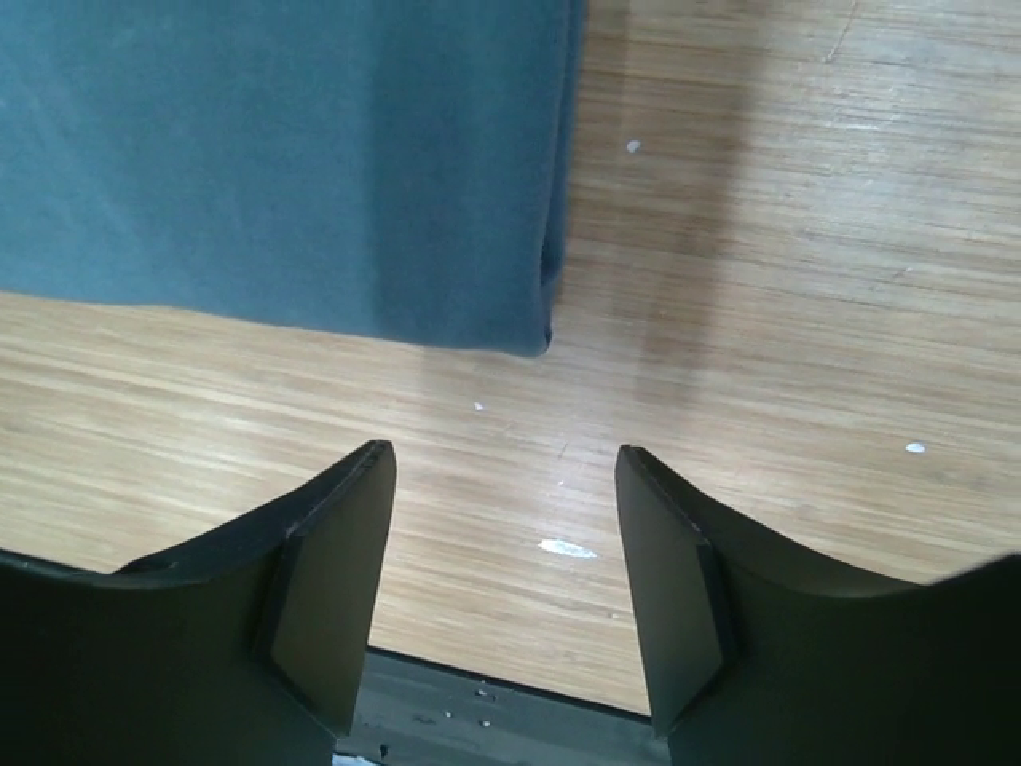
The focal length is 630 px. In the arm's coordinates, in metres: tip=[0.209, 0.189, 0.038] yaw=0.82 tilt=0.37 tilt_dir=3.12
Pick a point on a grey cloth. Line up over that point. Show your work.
Grey cloth: at (342, 166)
Spot straight below the gripper: (528, 392)
Gap right in the picture ≈ -0.043 m
Gap up in the picture ≈ 0.059 m
Picture right, in the arm's axes = (cos(yaw), sin(yaw)) = (cos(0.82), sin(0.82)) = (0.682, 0.731)
Picture up, in the arm's axes = (-sin(yaw), cos(yaw)) = (-0.731, 0.682)
Move = gap right × picture right + gap up × picture up = -0.043 × (0.682, 0.731) + 0.059 × (-0.731, 0.682) = (-0.072, 0.009) m
Target = tip + move = (0.209, 0.189) + (-0.072, 0.009) = (0.137, 0.198) m
Distance to move = √((-0.072)² + 0.009²) = 0.073 m
Lined up before moving (within 0.02 m)? 0.073 ≥ 0.02, so no
